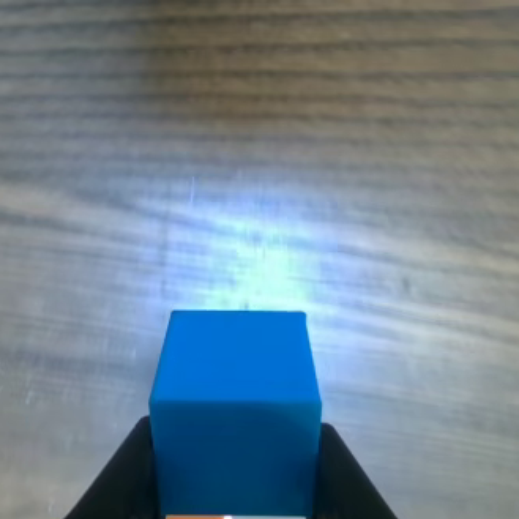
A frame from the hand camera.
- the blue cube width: 25 mm
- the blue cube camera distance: 76 mm
